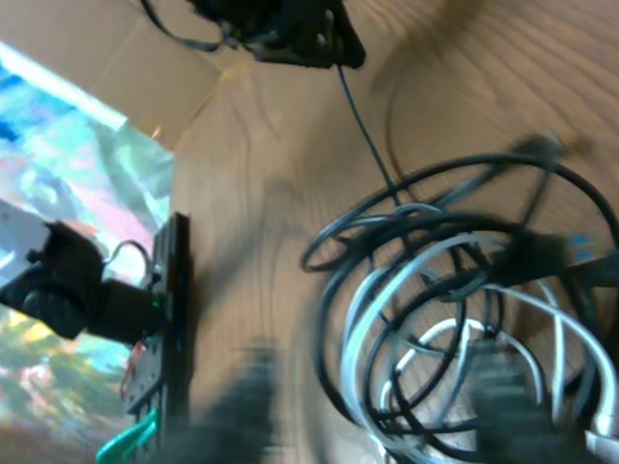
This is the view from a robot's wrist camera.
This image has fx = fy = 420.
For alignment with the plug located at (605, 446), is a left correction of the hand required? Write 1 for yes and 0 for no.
0
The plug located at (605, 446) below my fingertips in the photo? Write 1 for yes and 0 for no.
1
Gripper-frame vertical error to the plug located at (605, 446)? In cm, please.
7.5 down
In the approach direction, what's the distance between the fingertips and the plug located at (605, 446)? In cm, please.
4.3
